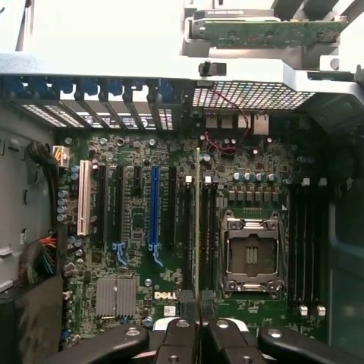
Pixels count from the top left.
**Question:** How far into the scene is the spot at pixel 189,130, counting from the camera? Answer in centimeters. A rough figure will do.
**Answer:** About 36 cm from the camera.

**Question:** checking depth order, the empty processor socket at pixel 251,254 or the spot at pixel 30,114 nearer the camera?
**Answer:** The spot at pixel 30,114 is closest.

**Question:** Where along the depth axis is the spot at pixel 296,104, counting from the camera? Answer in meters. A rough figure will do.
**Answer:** 0.30 m or so.

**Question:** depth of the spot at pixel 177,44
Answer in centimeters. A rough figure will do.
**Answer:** Approximately 38 cm.

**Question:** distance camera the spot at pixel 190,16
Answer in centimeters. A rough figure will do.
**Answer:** Close to 37 cm.

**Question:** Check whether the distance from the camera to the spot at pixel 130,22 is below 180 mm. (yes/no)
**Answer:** No

